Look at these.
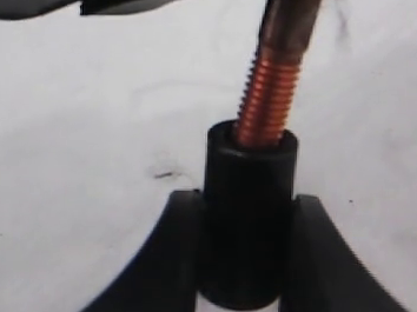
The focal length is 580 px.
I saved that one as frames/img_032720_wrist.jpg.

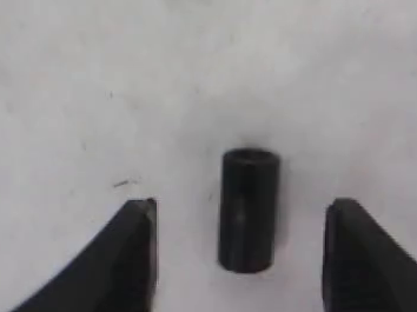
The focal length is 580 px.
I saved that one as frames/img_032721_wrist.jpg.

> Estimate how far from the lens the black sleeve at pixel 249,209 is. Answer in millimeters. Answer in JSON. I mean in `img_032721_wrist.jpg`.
{"answer_mm": 200}
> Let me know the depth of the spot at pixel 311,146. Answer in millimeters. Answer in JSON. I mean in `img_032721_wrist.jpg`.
{"answer_mm": 214}
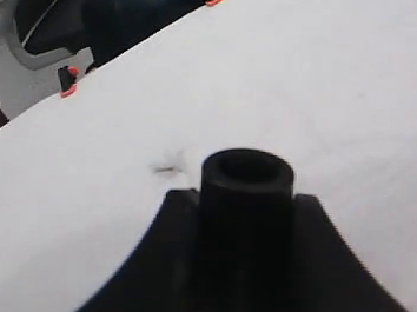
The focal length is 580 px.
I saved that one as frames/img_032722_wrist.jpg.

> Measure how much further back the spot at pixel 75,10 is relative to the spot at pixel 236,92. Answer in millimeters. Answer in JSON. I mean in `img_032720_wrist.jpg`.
{"answer_mm": 147}
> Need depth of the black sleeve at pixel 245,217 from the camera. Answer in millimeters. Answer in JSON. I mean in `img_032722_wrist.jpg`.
{"answer_mm": 101}
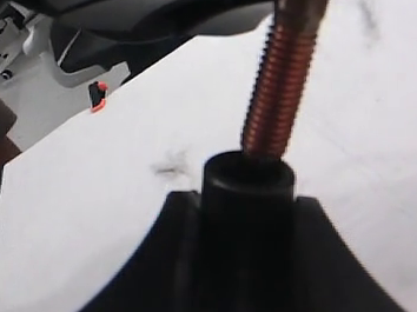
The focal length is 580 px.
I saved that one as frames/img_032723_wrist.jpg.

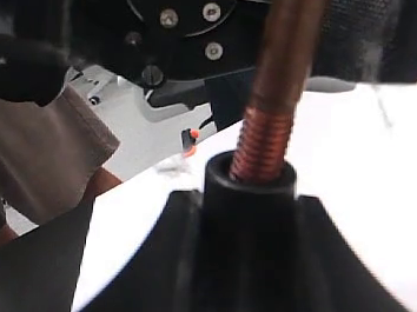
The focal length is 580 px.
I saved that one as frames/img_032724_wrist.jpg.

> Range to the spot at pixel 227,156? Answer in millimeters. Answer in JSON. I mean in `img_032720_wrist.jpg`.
{"answer_mm": 106}
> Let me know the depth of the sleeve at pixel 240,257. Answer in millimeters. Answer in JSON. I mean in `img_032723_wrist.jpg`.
{"answer_mm": 104}
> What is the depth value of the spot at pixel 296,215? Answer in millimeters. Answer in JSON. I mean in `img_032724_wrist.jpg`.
{"answer_mm": 106}
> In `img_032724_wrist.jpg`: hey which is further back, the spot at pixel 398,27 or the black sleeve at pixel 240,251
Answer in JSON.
{"answer": "spot at pixel 398,27"}
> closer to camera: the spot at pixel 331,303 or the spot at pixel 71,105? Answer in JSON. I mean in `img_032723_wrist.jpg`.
{"answer": "spot at pixel 331,303"}
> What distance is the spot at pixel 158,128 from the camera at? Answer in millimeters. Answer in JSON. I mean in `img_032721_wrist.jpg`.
{"answer_mm": 213}
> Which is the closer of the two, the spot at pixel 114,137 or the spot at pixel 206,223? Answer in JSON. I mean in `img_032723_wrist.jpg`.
{"answer": "spot at pixel 206,223"}
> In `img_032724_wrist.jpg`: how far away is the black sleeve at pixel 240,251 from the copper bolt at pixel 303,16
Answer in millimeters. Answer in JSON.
{"answer_mm": 42}
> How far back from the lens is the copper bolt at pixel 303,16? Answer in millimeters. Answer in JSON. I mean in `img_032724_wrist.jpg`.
{"answer_mm": 87}
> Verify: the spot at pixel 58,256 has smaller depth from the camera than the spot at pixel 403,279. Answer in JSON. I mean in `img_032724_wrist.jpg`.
{"answer": false}
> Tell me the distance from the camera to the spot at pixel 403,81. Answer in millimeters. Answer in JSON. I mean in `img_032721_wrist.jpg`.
{"answer_mm": 207}
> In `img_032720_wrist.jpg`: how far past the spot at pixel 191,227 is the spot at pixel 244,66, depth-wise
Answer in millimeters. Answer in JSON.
{"answer_mm": 217}
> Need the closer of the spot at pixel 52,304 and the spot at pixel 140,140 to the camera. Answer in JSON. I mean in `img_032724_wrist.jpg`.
{"answer": "spot at pixel 52,304"}
